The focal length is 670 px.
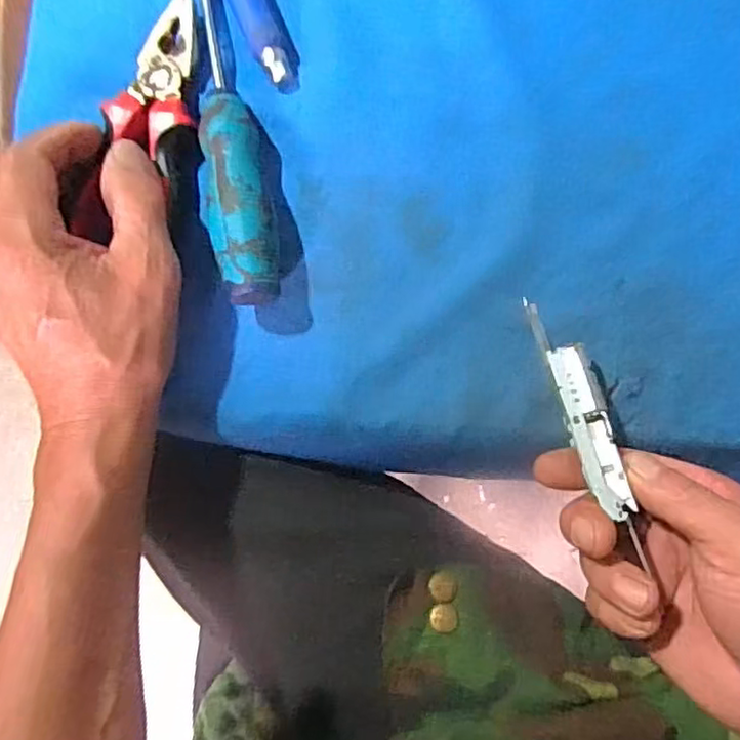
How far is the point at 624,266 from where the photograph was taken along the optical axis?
32.6 cm

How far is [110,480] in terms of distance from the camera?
0.296 metres

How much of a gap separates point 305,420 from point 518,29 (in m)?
0.231

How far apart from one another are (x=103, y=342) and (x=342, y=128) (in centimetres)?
16.1

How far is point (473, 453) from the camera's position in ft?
1.078

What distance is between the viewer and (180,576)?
1.209ft

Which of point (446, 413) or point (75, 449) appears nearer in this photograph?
point (75, 449)

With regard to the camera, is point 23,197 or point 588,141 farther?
point 588,141

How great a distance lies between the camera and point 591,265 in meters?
0.327

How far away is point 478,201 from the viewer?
336 millimetres

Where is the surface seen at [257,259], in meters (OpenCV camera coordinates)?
(-0.051, -0.052, 0.319)

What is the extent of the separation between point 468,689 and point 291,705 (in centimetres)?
10.1

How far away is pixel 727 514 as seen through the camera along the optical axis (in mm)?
250

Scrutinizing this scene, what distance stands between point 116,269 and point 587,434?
22.2 centimetres

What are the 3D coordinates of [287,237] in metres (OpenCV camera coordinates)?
(-0.041, -0.068, 0.347)

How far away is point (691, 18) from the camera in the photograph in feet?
1.072

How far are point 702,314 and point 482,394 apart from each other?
0.390 ft

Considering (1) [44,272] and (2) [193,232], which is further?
(2) [193,232]

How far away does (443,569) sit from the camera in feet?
1.185

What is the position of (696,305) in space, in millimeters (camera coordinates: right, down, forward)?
(166, -33, 320)

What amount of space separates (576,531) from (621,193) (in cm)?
17.3
